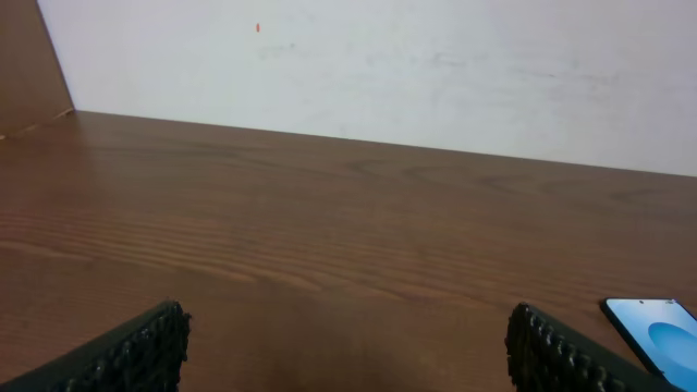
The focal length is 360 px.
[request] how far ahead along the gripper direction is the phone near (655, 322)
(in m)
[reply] ~0.158 meters
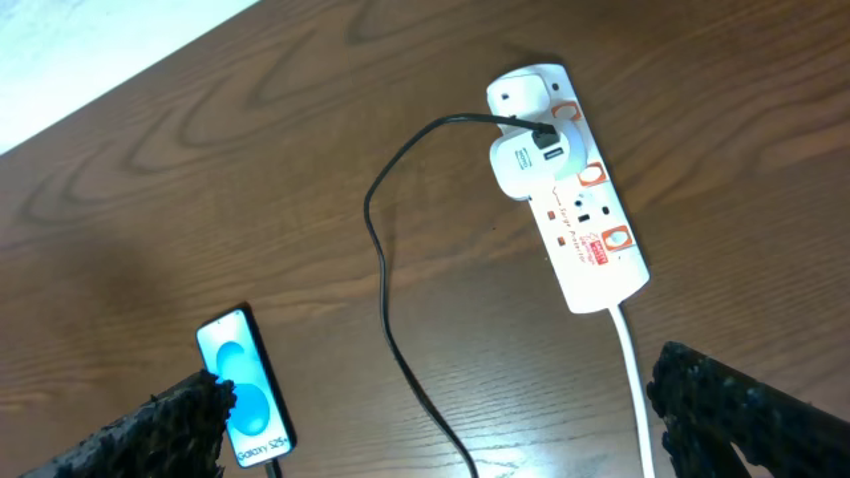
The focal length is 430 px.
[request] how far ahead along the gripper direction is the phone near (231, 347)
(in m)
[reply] ~0.298 meters
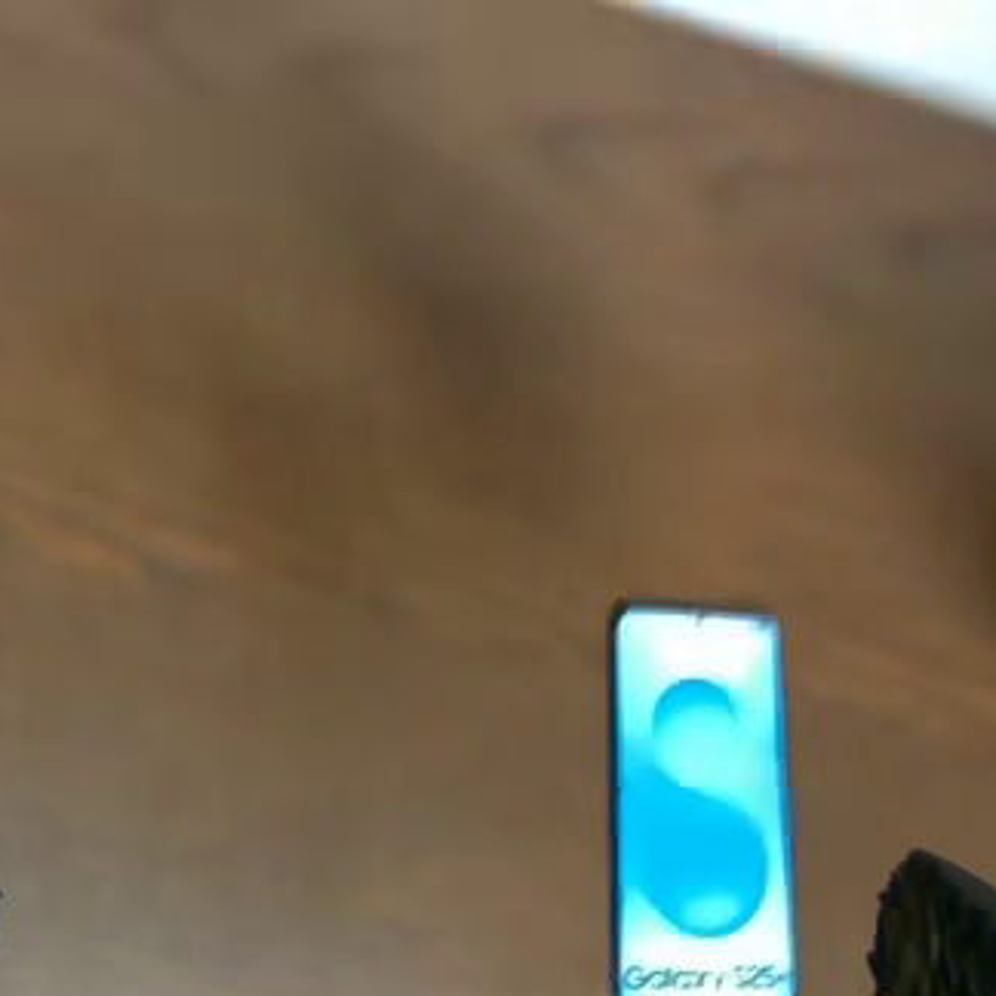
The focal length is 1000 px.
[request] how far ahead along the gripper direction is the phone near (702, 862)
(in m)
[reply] ~0.232 meters
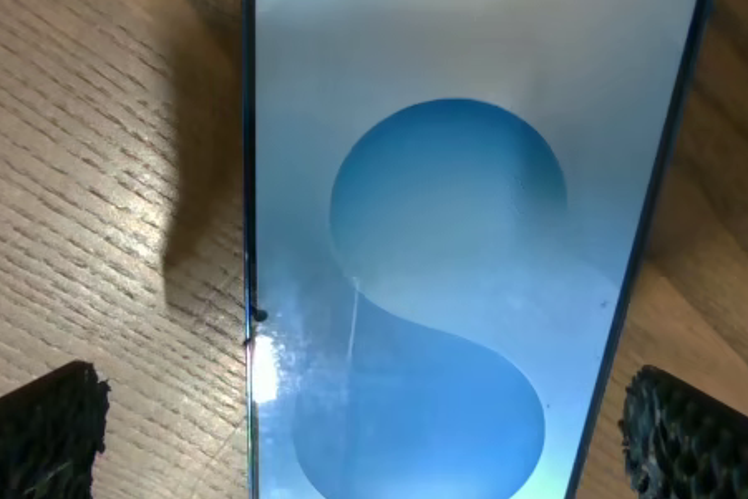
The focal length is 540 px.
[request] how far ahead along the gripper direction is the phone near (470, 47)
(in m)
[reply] ~0.022 meters
